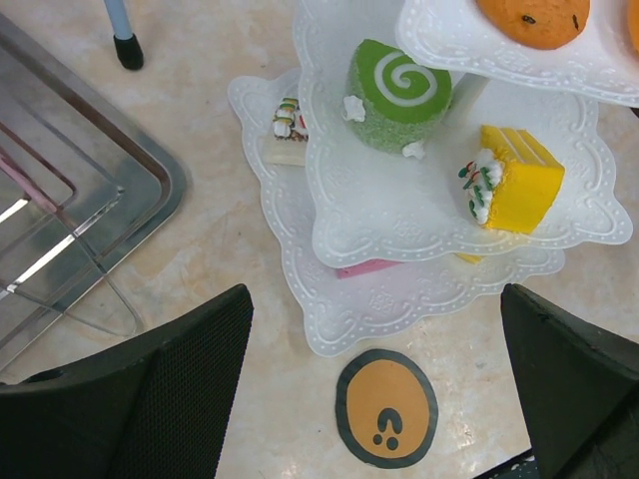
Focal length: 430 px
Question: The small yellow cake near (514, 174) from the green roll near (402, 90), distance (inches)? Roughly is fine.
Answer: approximately 3 inches

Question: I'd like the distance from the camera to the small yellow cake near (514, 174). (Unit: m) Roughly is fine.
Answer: approximately 0.22 meters

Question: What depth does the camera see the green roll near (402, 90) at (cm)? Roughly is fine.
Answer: approximately 23 centimeters

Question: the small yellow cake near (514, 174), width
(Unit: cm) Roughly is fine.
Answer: approximately 5 centimeters

